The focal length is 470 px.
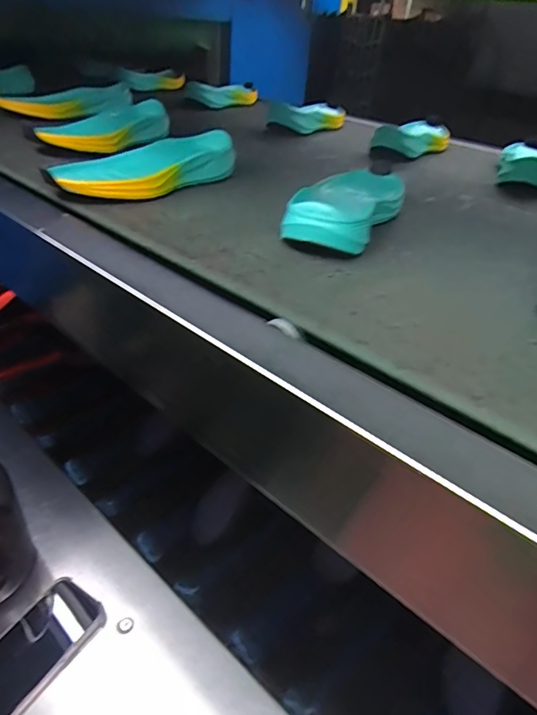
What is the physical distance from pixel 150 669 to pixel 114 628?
6.2 cm

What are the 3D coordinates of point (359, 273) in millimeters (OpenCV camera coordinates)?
(75, -68, 381)

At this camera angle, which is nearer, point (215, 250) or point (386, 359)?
point (386, 359)

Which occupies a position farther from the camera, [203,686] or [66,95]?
[66,95]

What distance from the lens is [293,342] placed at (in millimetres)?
296

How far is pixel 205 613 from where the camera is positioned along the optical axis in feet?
2.17

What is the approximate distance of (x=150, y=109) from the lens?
672mm

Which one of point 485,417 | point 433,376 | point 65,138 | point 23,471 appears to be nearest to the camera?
point 485,417

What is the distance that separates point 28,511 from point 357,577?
449mm

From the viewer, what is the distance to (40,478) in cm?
69.5

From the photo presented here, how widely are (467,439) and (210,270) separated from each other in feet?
0.72

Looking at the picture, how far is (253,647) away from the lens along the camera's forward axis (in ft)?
1.86

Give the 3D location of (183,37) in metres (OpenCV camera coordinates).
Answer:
(-0.216, -0.812, 1.181)

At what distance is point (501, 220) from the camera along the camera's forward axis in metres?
0.53

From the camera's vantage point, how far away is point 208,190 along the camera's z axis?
52.9cm

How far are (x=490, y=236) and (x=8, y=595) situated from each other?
68.4 centimetres

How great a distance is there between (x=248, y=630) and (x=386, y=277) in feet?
1.52

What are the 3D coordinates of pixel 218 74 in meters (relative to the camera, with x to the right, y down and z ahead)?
(-0.128, -0.731, 1.203)

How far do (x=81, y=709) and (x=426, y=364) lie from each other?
1.656ft

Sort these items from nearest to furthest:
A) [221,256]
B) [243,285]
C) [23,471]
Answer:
[243,285] < [221,256] < [23,471]

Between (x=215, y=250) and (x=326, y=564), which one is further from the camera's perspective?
(x=326, y=564)

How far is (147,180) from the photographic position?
1.546 feet

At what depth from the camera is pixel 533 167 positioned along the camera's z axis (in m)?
0.61
